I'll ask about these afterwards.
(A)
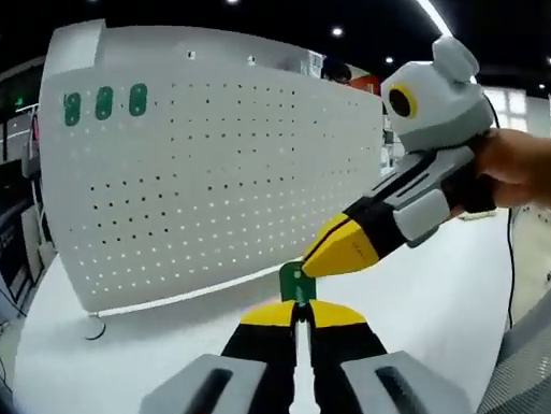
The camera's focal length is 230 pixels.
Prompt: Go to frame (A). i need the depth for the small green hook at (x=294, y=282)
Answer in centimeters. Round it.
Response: 14

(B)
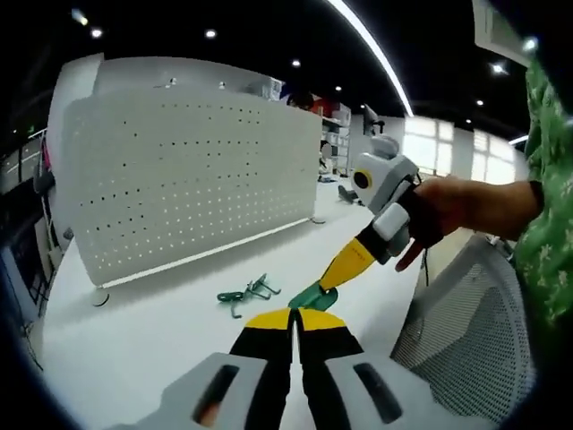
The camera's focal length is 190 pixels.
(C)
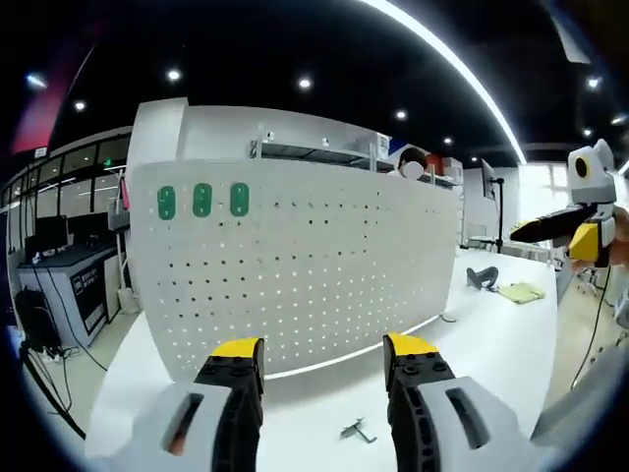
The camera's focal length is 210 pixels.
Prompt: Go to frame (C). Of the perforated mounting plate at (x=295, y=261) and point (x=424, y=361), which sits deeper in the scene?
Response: perforated mounting plate at (x=295, y=261)

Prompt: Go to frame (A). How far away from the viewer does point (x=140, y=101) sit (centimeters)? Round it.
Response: 24

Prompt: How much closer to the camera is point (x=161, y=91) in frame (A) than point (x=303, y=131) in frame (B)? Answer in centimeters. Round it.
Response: 28

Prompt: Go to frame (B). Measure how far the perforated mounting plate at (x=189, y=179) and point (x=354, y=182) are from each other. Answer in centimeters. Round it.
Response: 31

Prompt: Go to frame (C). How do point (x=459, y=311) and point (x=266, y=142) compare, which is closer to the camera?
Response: point (x=459, y=311)

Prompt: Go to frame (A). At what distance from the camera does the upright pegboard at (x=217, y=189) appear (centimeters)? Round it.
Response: 34

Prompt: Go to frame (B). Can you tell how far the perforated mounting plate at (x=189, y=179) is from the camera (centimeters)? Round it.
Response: 34

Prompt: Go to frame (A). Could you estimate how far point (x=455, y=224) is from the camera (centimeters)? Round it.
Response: 57

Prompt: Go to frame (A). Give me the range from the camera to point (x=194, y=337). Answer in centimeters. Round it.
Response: 27

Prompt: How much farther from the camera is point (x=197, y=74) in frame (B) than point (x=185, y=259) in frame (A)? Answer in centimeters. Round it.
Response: 163

